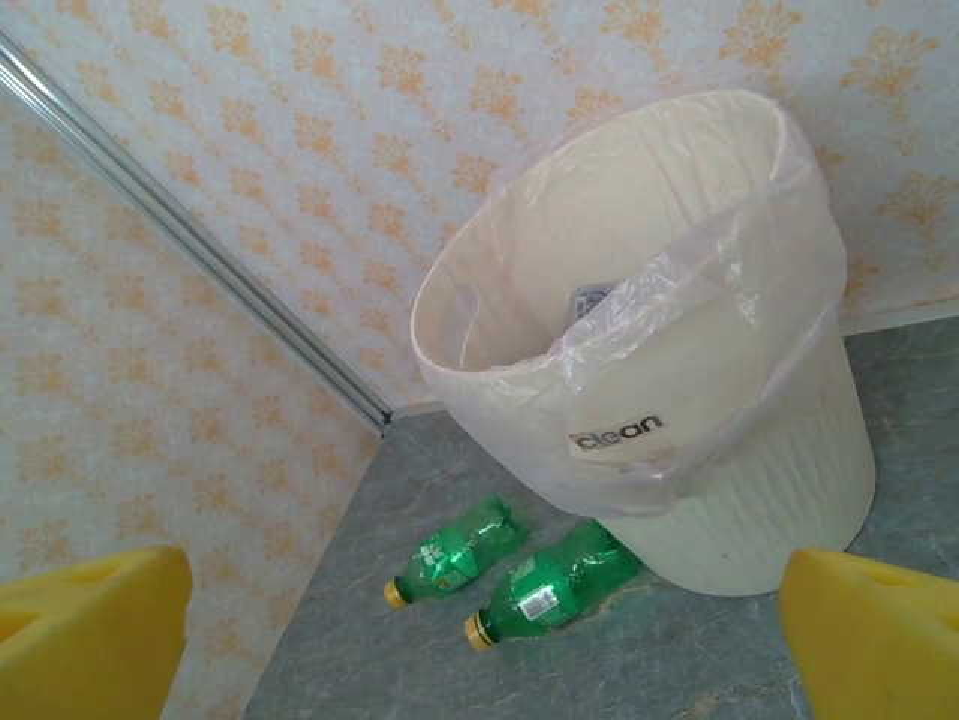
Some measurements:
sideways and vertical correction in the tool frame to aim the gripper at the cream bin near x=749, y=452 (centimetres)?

right: 15.1, down: 12.4

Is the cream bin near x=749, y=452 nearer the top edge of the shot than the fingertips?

yes

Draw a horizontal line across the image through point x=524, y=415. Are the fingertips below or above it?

below

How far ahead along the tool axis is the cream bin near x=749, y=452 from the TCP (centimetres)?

20.8

